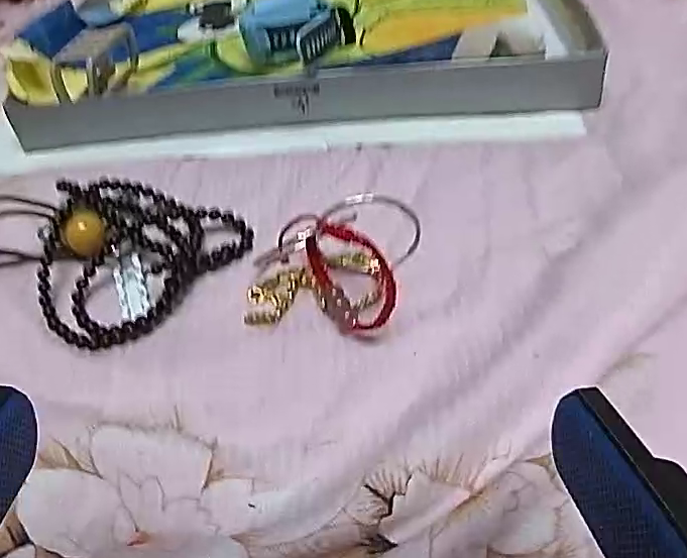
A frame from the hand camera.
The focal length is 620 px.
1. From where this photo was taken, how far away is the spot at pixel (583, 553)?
6.1 in.
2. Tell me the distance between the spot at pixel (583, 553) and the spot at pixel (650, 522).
3.6 in.
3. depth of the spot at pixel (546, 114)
12.2 in.
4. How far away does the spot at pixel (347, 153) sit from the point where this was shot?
12.0 in.
